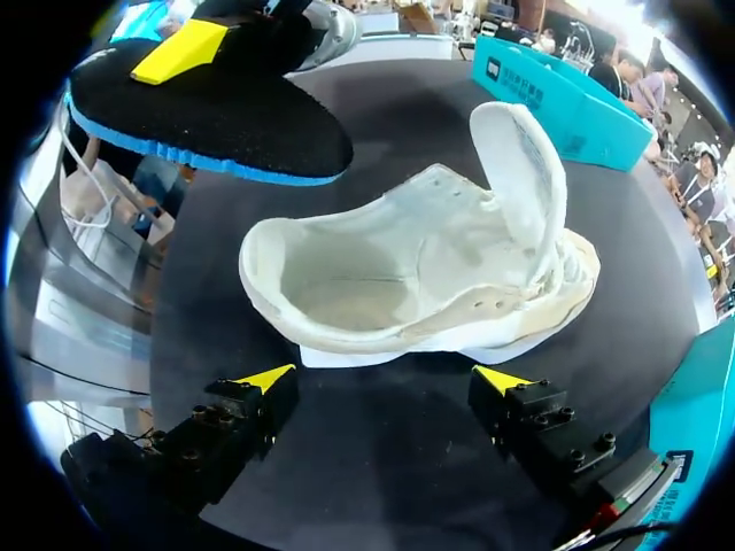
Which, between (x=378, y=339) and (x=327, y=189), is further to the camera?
(x=327, y=189)

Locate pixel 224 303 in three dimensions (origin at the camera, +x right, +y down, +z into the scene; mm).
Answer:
(-174, 23, 222)

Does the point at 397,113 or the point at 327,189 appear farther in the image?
the point at 397,113

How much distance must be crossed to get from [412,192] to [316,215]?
0.522 ft

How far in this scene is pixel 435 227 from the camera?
15.0 centimetres

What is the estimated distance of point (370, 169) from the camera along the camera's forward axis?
28.4cm

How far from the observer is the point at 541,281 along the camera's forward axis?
4.63 inches

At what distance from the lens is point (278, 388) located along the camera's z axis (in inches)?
3.28

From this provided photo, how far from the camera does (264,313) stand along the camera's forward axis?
11.3 cm

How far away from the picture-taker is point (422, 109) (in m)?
0.349

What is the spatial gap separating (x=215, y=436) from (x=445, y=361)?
0.579ft

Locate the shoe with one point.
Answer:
(426, 276)

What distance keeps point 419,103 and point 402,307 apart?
1.316 feet

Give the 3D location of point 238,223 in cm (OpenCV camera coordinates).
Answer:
(-18.8, -7.7, 26.5)

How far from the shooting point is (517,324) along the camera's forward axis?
0.460 ft

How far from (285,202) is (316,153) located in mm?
220

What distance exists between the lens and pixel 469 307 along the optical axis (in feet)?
0.321

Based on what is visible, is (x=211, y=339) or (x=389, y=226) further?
(x=211, y=339)
